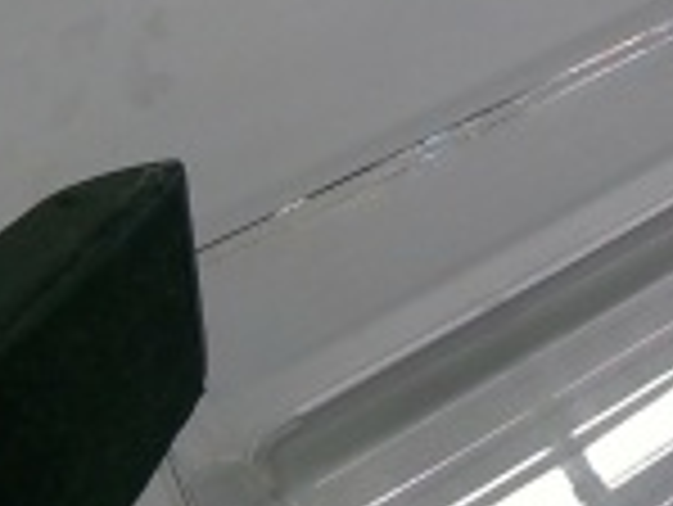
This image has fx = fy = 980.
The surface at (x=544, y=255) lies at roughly 23.8 centimeters from the camera.
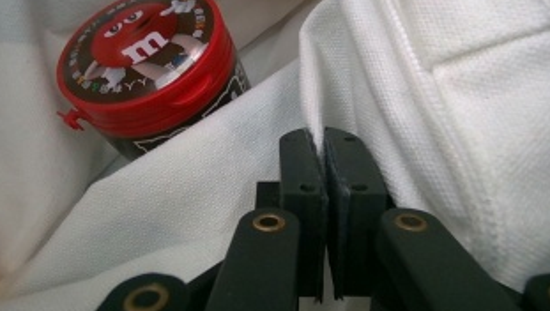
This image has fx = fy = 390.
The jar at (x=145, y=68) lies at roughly 12.7 centimeters from the camera.
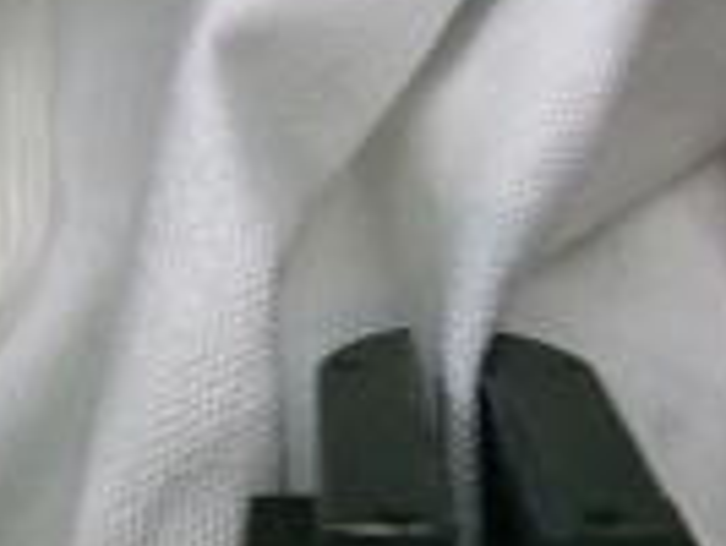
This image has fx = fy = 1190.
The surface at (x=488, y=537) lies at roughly 9.1 centimeters from the camera.
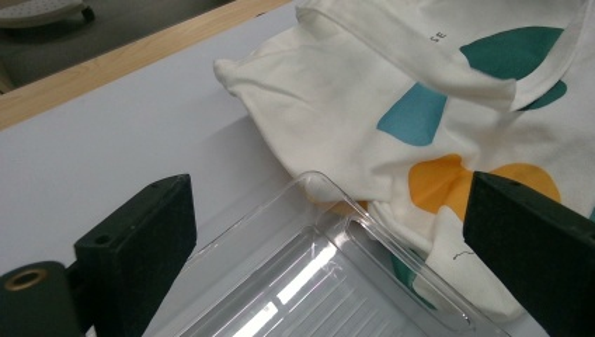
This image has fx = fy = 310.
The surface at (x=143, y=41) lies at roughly 43.2 centimeters from the camera.
